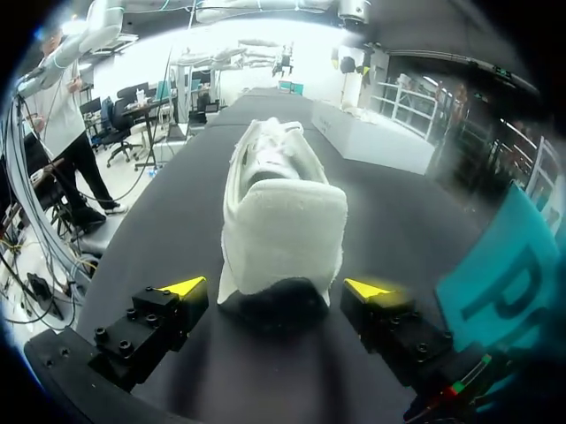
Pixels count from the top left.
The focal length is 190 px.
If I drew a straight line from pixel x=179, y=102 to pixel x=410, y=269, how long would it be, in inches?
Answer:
91.9
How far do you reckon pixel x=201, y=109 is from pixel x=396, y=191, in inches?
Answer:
147.5
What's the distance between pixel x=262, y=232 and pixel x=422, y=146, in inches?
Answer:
20.6
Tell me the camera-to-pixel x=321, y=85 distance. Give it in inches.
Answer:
139.2
